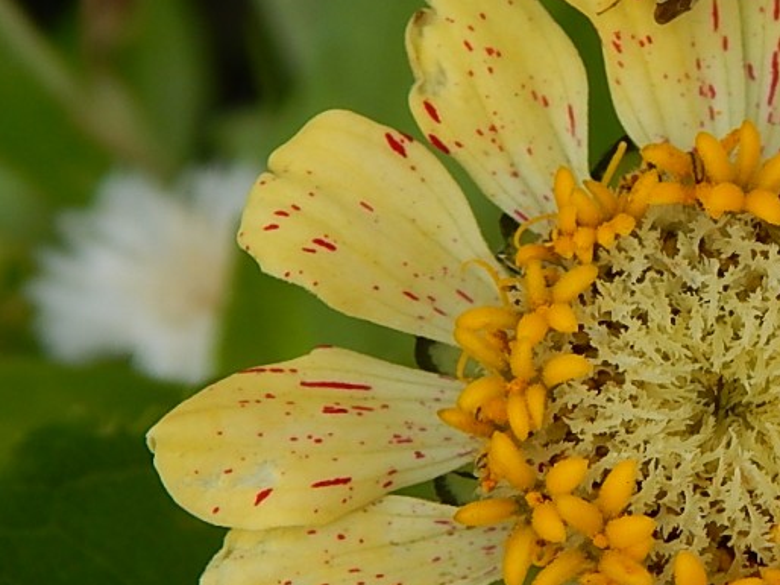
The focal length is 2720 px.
### Is the blurred white flower at 141,272 or the ring of yellow florets at 609,456 the nearer one?
The nearer one is the ring of yellow florets.

### Estimate the true distance between the ring of yellow florets at 609,456 and the yellow flower head at 744,400.
That's roughly 0.6 cm.

### Set the gripper width for the blurred white flower at 141,272: how wide is it?
About 1.3 cm across.

